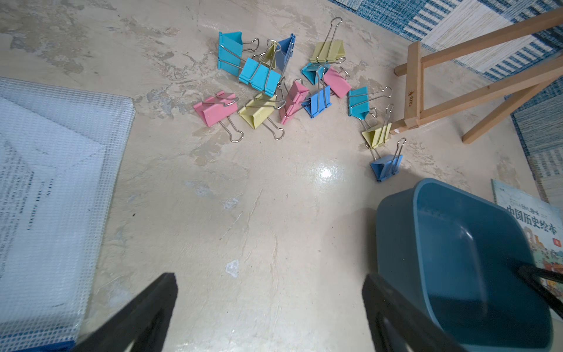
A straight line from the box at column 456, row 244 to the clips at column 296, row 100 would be 346 millimetres long.
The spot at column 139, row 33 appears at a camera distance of 268 millimetres.
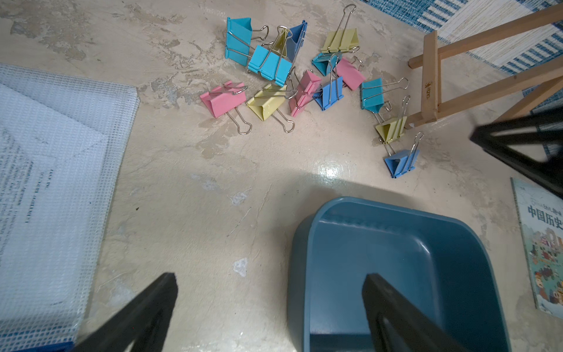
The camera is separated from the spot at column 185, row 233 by 203 millimetres.
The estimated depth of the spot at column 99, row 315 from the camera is 165 millimetres.
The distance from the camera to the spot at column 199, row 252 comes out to 202 millimetres.
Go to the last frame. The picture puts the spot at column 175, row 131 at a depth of 229 millimetres.
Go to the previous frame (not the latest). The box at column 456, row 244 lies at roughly 326 millimetres from the camera.
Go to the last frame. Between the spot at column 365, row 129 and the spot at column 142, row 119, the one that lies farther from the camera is the spot at column 365, row 129.
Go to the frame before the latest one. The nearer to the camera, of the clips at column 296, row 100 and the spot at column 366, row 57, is the clips at column 296, row 100.
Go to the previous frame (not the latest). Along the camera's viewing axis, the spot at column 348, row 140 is 332 millimetres out.
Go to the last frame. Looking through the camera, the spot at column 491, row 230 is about 344 millimetres away.
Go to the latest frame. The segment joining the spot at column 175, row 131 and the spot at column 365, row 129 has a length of 280 millimetres.
